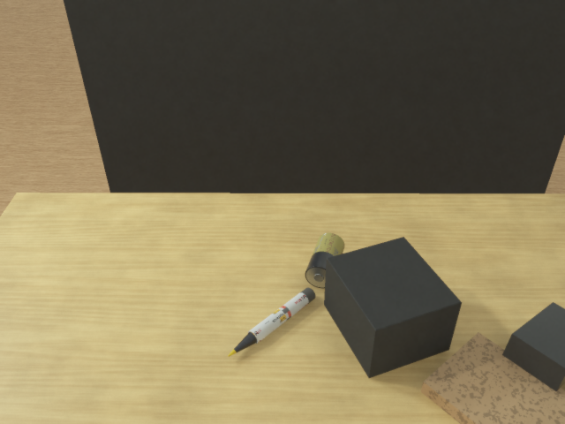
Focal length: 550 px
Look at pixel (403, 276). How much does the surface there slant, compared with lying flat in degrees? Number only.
0
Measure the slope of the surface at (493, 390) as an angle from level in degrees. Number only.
0
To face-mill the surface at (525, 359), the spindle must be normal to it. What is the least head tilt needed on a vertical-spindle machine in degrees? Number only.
78
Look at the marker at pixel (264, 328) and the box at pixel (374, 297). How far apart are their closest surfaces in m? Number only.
0.011
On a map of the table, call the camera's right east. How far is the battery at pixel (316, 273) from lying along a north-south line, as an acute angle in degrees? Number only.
18
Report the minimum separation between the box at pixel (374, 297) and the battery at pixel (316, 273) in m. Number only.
0.016
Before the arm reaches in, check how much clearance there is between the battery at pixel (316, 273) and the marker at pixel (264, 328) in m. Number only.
0.013
